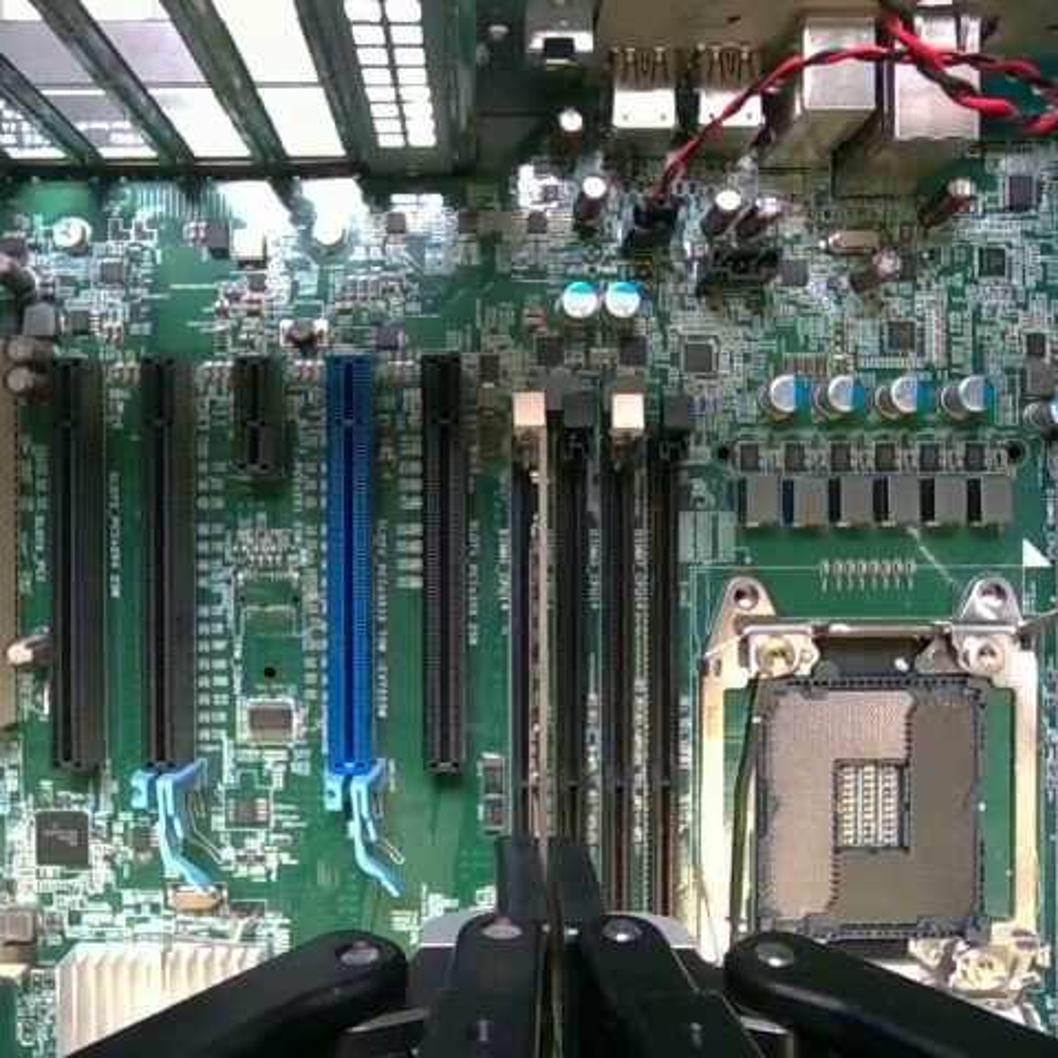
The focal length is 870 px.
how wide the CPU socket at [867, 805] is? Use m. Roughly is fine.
Looks like 0.05 metres.
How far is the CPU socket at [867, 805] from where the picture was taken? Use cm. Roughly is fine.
Looks like 19 centimetres.
